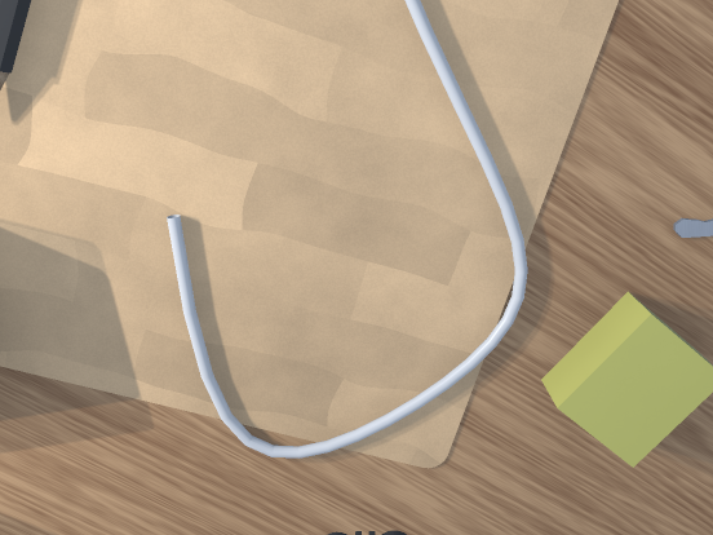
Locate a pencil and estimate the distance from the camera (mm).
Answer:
[10,17], 273 mm

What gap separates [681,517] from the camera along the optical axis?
0.365 metres

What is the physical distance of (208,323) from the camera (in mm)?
324

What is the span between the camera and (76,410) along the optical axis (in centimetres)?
33.6

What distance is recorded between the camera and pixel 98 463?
1.131 ft

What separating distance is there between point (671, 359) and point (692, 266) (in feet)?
0.138

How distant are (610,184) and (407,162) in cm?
8.2

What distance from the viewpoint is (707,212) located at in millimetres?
317

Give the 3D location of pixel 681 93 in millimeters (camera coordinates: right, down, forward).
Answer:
(125, -67, 301)

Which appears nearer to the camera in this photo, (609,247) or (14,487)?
(609,247)

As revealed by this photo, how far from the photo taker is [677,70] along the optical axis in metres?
0.298

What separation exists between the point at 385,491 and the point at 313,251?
0.387ft

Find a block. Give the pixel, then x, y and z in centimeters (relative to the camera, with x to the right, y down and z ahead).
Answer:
(630, 380), at (10.9, 4.5, 31.3)

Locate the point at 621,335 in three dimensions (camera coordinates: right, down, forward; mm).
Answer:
(105, 27, 311)

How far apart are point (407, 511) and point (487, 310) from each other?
0.103 metres

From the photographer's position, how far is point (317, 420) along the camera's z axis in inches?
13.41

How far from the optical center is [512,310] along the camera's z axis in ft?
1.056
